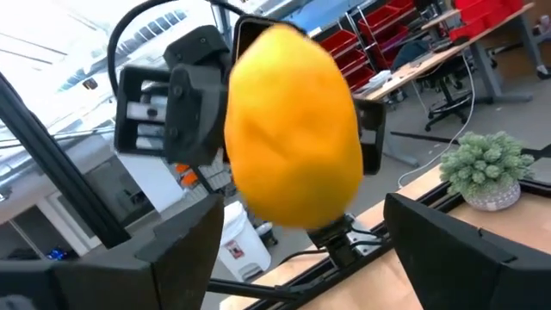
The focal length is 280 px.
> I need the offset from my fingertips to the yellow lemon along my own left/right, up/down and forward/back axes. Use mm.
5 millimeters left; 29 millimeters up; 3 millimeters forward
